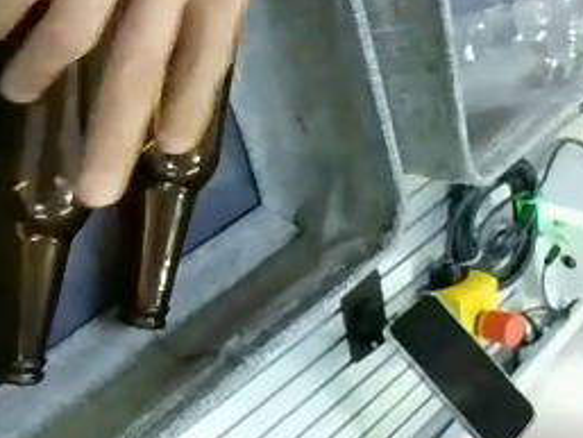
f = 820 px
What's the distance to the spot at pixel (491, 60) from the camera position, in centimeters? 55.9
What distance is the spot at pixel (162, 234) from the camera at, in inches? 16.2
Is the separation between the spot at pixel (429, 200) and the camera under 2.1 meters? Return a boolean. true
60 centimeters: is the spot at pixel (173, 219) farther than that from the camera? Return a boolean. false
